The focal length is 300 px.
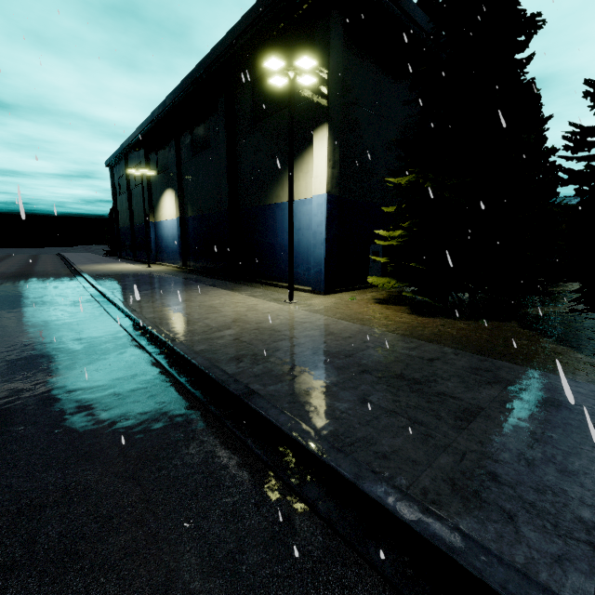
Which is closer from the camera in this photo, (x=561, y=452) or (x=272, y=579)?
(x=272, y=579)

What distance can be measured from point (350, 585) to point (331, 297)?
13022mm

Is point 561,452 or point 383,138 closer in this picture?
point 561,452

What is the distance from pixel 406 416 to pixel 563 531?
1997 millimetres

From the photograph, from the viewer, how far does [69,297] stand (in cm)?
1528

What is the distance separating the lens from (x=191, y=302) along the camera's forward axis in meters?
13.0

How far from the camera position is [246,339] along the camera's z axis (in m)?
8.12

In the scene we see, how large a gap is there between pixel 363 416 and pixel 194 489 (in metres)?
2.50

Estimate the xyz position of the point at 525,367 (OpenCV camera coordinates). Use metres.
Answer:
(4.91, 1.51, 6.41)

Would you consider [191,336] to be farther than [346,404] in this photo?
Yes

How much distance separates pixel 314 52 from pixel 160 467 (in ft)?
61.3

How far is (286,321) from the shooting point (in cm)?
1006

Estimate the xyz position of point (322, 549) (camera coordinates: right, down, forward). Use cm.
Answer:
(24, 241, 284)

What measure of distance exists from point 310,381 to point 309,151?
46.7 feet

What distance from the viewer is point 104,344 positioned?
8453mm

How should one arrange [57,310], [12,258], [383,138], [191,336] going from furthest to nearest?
[12,258]
[383,138]
[57,310]
[191,336]

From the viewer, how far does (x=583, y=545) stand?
263 cm

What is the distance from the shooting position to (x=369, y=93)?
1684 centimetres

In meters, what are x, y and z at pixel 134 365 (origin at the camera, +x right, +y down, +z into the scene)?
(-3.85, 1.61, 7.02)

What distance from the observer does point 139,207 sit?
1631 inches

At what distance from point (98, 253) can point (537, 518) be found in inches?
3279

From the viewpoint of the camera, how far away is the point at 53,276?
24.3 metres

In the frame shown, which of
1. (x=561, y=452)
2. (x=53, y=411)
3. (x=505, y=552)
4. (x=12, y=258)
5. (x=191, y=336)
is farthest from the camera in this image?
(x=12, y=258)
